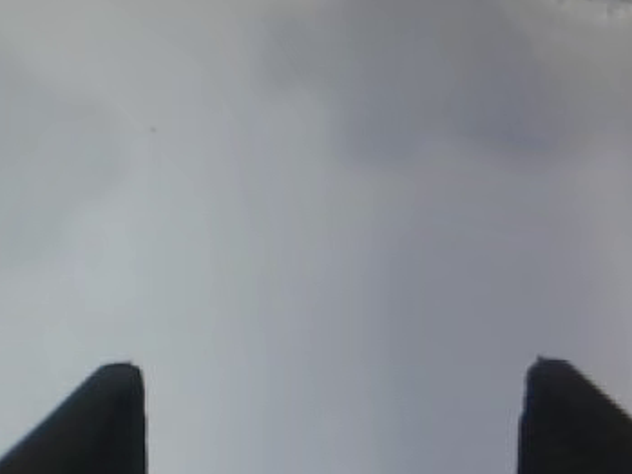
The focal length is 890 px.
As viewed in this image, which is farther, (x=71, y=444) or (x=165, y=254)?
(x=165, y=254)

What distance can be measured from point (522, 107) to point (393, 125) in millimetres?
38

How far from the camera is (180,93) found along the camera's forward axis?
0.249 metres

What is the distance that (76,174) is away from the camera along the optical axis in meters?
0.247

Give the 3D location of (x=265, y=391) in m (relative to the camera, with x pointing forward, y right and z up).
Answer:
(0.252, -0.014, -0.043)

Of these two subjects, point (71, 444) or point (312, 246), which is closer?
point (71, 444)

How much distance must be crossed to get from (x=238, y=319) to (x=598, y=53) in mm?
130

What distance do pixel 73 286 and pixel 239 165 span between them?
0.057m

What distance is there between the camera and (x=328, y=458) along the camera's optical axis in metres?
0.254

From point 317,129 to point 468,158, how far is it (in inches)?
1.75

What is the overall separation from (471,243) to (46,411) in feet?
0.418

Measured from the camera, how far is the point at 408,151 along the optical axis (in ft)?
0.837

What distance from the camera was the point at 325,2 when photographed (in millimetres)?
252

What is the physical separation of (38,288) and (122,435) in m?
0.150

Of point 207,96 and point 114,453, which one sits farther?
point 207,96

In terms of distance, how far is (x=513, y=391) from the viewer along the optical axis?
259mm

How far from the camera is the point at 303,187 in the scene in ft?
0.828

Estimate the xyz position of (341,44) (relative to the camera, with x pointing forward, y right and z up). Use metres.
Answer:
(0.253, 0.007, 0.055)

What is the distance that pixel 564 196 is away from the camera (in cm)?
26.0

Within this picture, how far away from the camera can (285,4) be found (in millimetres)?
251

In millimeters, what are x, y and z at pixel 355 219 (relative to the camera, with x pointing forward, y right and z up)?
(254, 11, 5)
